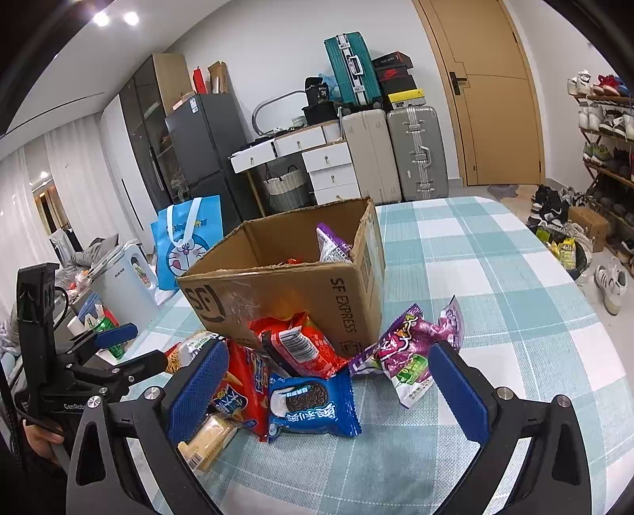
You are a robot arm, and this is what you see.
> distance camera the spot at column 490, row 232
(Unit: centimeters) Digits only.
33.4
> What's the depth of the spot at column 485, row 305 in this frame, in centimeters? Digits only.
22.1
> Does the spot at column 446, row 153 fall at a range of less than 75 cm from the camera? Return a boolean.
false
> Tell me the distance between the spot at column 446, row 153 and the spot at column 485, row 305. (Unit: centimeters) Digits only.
207.0
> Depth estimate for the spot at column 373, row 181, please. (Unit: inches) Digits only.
64.5
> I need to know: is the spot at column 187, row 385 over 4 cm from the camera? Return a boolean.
true
